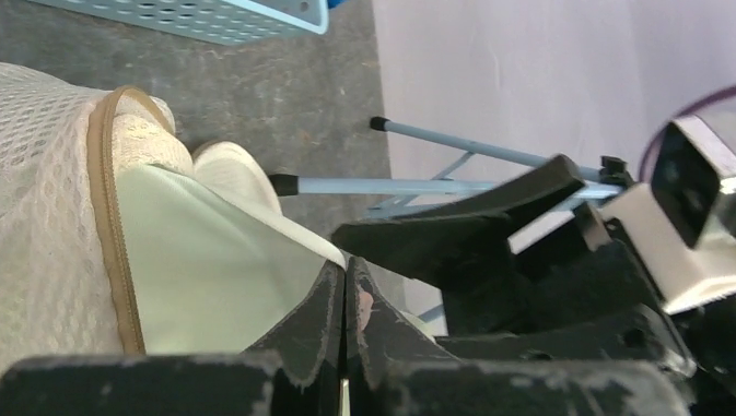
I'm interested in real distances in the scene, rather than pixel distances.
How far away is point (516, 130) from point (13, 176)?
642mm

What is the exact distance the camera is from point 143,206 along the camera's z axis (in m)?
0.16

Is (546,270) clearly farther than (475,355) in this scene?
Yes

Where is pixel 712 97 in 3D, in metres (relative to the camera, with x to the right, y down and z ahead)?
(0.433, -0.139, 0.606)

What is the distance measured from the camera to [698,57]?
0.61m

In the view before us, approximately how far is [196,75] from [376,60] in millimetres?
407

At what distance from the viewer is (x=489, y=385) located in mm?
33

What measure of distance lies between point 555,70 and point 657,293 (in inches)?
21.34

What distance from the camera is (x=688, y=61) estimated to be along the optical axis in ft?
2.00

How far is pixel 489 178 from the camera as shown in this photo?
71.0 centimetres

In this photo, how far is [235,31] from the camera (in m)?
0.32

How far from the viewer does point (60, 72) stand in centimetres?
24.0

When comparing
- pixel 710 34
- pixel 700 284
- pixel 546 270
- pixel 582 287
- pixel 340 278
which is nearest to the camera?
pixel 340 278

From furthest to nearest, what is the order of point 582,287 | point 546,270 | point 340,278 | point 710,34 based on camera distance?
point 710,34 > point 546,270 > point 582,287 > point 340,278

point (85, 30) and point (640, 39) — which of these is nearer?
point (85, 30)

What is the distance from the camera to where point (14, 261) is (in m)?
0.14

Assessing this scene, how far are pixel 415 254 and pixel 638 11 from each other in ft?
1.89

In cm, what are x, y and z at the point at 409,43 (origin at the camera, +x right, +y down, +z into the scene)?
(6.3, -25.4, 73.1)

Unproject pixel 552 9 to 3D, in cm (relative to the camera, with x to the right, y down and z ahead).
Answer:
(25.5, -27.5, 66.1)

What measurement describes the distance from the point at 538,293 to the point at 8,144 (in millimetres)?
221

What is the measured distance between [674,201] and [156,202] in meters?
0.20

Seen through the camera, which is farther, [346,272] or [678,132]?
[678,132]

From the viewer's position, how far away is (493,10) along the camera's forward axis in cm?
68.8
